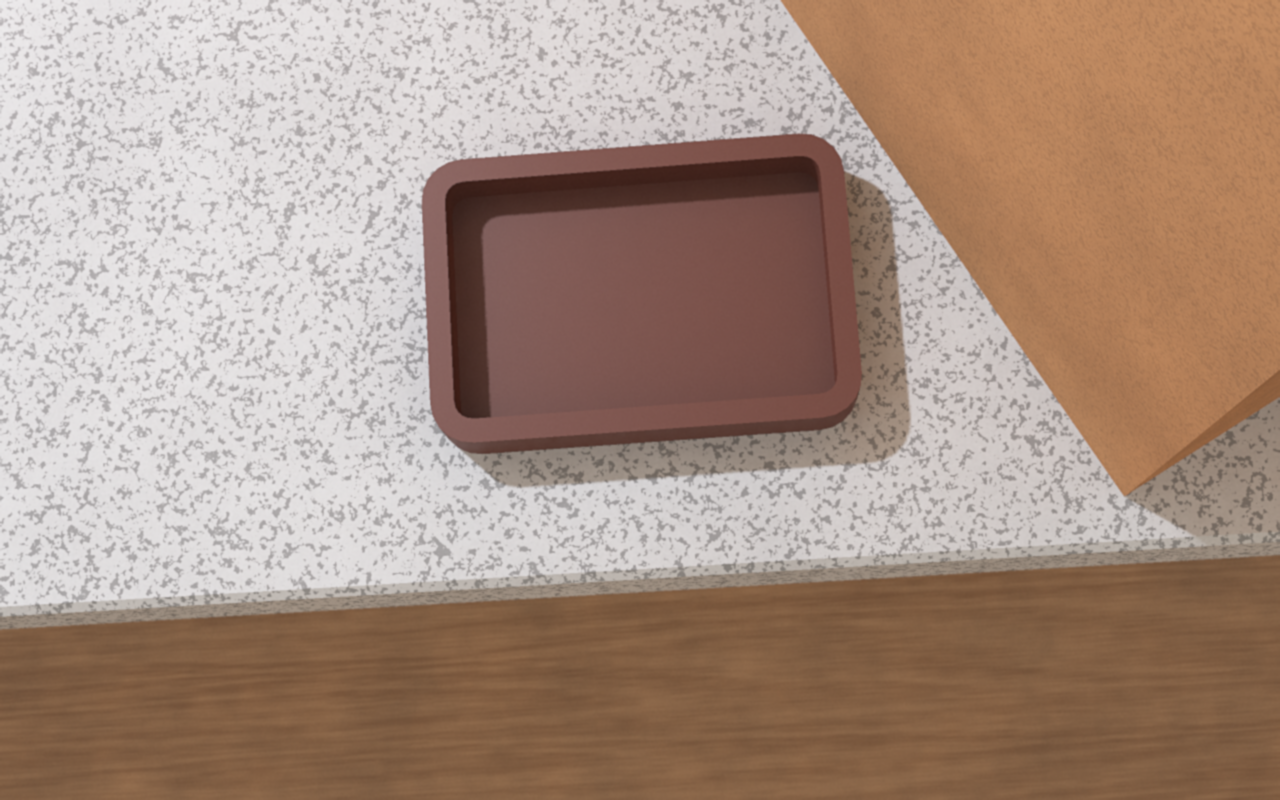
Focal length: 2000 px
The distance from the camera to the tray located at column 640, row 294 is 0.446 metres.
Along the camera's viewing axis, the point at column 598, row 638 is 1.193 metres out.
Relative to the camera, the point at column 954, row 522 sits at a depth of 0.436 metres.
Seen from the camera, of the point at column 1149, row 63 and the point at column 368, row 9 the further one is the point at column 368, row 9.
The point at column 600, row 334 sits 0.445 metres from the camera.
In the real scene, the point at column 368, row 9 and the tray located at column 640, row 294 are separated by 0.095 metres, point to point.
